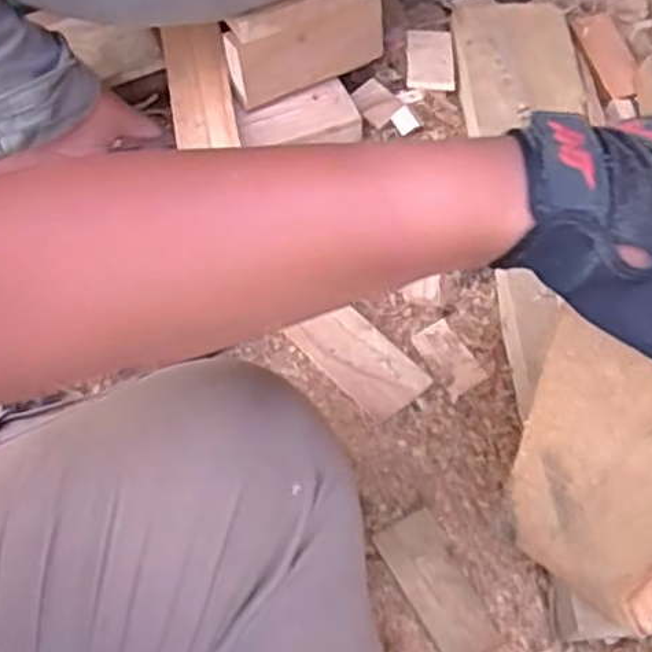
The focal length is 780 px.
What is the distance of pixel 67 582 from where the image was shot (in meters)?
0.429

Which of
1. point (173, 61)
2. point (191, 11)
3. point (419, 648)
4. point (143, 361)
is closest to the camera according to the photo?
point (143, 361)

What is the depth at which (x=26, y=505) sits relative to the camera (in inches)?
17.61

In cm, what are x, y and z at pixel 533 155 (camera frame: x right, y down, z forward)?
(7.6, -6.2, 28.6)

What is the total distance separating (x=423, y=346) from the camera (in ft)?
2.260

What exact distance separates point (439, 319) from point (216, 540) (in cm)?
33.2

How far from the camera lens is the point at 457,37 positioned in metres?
0.826

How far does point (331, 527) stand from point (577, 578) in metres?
0.176

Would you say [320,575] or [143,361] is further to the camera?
[320,575]

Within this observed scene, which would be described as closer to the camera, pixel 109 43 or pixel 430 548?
pixel 430 548

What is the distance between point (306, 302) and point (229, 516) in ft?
0.572

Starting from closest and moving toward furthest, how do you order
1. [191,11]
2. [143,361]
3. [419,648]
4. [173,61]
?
[143,361], [419,648], [191,11], [173,61]

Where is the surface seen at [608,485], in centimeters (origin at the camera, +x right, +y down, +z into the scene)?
(16.1, 9.1, 44.1)

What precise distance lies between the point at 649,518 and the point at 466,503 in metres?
0.207

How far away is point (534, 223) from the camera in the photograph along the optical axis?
283 mm

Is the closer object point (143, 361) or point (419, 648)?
point (143, 361)

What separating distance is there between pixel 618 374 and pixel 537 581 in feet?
0.867

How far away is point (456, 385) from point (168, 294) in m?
0.407

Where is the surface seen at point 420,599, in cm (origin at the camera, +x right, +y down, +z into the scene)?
(7.1, 20.5, 58.4)

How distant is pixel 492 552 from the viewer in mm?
601

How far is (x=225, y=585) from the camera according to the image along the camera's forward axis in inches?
17.04

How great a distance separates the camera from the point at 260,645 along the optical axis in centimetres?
43.7

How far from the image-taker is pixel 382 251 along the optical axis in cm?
29.8
